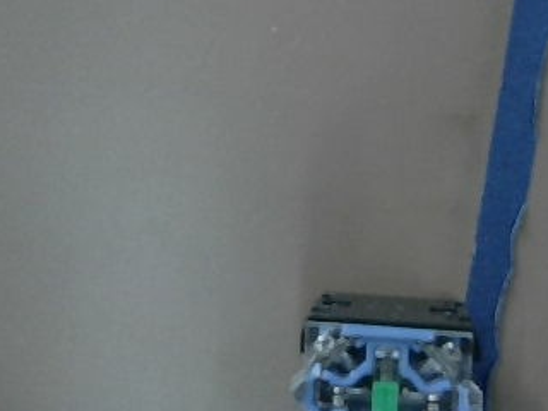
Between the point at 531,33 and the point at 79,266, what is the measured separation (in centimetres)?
11.6

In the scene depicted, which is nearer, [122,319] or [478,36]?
[478,36]

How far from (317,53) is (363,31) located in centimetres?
1.1

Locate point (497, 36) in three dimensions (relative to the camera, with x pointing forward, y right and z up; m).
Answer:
(0.169, 0.049, 0.037)

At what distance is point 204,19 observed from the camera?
0.18 meters

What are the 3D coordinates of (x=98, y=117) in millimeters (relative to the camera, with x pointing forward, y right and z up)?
(186, -40, 20)

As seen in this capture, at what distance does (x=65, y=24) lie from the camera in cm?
18.5

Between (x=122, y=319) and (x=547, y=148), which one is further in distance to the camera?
(x=122, y=319)

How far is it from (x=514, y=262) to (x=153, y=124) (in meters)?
0.09

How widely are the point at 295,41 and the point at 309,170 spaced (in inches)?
1.14

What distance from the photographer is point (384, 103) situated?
175mm

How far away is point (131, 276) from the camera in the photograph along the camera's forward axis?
189 millimetres

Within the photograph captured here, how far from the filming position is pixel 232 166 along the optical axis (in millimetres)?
182

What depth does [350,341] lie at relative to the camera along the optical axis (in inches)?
6.12

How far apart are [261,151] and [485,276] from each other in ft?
0.19

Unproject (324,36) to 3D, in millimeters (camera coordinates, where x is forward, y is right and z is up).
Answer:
(175, 11, 38)

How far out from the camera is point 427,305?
0.17m

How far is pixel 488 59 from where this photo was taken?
0.559 ft

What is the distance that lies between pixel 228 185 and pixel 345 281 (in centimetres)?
3.4

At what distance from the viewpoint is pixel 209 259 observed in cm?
18.6
